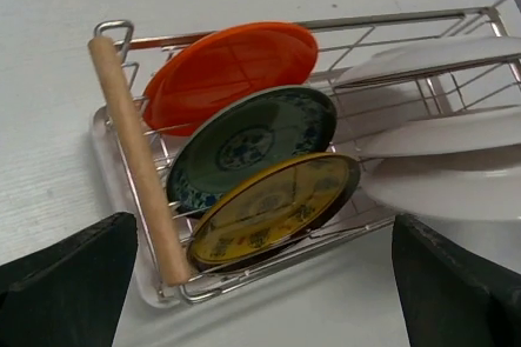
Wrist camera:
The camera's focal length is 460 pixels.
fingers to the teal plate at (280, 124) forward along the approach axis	7.3 inches
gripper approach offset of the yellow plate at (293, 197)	5.7 inches
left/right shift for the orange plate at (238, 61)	Left by 1.0 inches
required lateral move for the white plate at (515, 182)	Right
